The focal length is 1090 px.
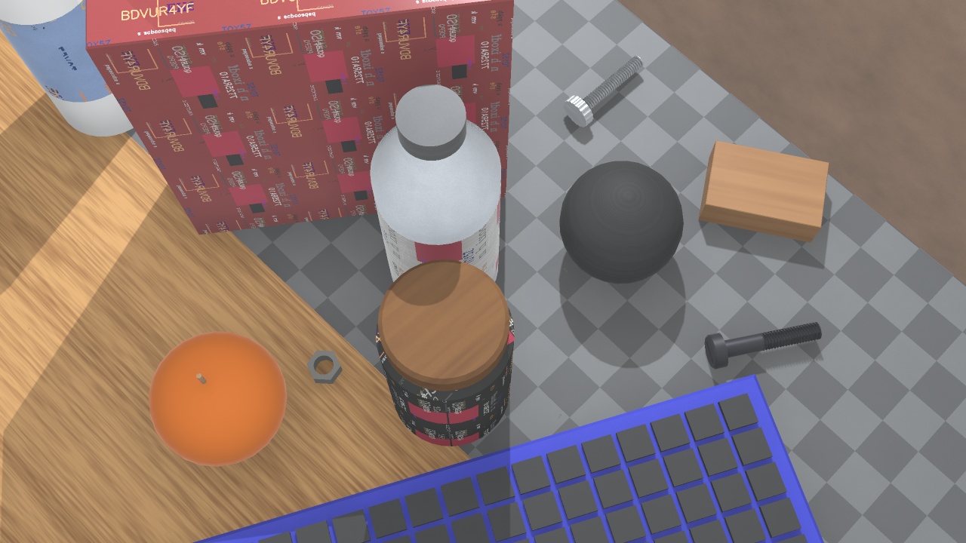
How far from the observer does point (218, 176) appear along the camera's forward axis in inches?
22.14

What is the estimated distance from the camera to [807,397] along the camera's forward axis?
1.934 feet

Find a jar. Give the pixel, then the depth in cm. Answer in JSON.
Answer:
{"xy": [447, 351], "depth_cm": 47.4}

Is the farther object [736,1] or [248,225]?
[736,1]

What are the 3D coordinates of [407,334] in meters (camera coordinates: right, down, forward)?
(-0.033, 0.028, 0.477)

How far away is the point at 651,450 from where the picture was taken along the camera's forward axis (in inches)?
22.12

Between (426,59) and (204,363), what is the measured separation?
0.18 m

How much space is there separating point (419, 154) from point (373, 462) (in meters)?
0.19

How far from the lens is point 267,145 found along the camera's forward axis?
0.54 m

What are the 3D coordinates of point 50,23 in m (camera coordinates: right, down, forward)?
(-0.216, -0.124, 0.543)

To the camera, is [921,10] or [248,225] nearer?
[248,225]

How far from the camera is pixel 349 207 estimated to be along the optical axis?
2.022 ft

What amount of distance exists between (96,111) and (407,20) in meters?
0.25

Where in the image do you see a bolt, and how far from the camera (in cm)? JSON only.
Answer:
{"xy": [757, 342], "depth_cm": 58.6}

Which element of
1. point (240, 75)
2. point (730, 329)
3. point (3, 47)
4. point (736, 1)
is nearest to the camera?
point (240, 75)

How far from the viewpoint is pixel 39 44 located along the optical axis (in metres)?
0.56

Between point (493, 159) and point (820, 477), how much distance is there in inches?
9.70

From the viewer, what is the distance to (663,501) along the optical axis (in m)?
0.55

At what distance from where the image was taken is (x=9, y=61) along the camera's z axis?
26.26 inches
